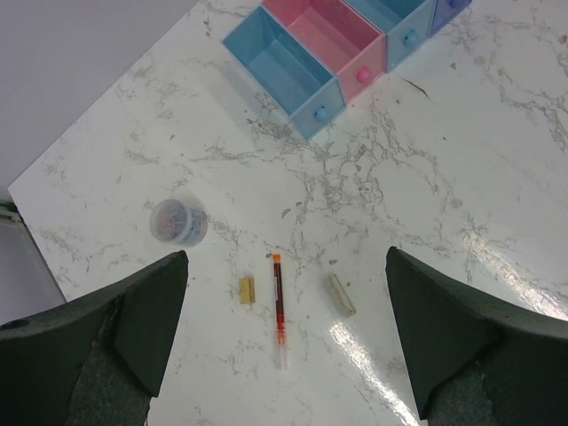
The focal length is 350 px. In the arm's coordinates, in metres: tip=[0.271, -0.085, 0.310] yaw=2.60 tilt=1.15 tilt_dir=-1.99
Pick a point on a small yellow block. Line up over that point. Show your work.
Small yellow block: pixel (247, 283)
Spot straight below the gripper: (356, 288)
Gap right in the image ≈ -0.136 m
Gap up in the image ≈ 0.008 m
Image right, in the arm's axes = (cos(yaw), sin(yaw)) = (cos(2.60), sin(2.60)) = (-0.857, 0.516)
Image up, in the arm's axes = (-sin(yaw), cos(yaw)) = (-0.516, -0.857)
Move = gap right × image right + gap up × image up = -0.136 × (-0.857, 0.516) + 0.008 × (-0.516, -0.857) = (0.112, -0.077) m
New position = tip + move = (0.271, -0.085) + (0.112, -0.077) = (0.383, -0.162) m
Distance to move = √(0.112² + (-0.077)²) = 0.136 m
Lined up to begin with (within 0.02 m)? 0.136 ≥ 0.02, so no
